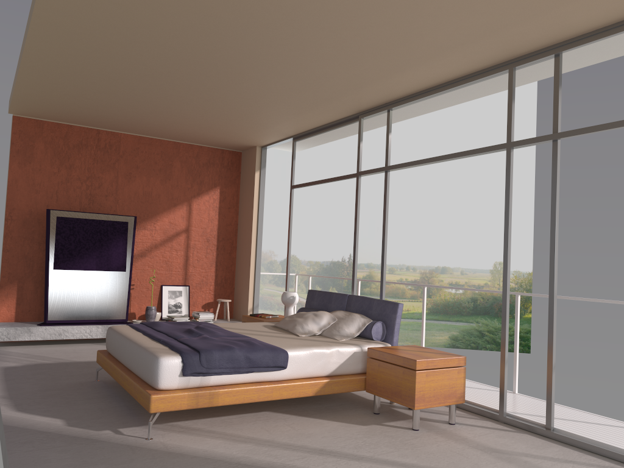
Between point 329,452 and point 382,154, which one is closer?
point 329,452

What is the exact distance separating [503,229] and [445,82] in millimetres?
20622

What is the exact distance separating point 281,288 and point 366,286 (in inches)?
160

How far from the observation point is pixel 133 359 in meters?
4.39

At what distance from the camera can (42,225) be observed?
771 cm

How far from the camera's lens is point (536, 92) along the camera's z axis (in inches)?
976

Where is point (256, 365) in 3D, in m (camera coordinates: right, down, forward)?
(-0.44, 1.04, 4.25)

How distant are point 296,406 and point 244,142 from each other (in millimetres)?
4994

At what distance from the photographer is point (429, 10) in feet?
12.9

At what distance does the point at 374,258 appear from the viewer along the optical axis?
25.3m

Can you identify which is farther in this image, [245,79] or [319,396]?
[245,79]

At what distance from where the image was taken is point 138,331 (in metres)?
5.06

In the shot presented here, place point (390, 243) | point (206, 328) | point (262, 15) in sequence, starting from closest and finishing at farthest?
1. point (262, 15)
2. point (206, 328)
3. point (390, 243)

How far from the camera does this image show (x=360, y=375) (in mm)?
4827

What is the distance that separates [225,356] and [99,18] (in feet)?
9.38

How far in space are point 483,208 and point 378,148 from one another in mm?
5585

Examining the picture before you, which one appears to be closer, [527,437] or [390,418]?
[527,437]

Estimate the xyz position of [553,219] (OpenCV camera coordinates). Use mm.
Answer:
(1948, -116, 4369)

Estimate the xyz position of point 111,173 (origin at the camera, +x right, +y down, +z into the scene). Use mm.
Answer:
(-3055, -913, 8223)

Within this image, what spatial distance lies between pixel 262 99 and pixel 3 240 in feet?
13.7

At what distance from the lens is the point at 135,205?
840cm

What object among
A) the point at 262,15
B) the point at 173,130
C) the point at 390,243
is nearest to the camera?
the point at 262,15

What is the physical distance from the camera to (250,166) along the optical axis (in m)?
9.04
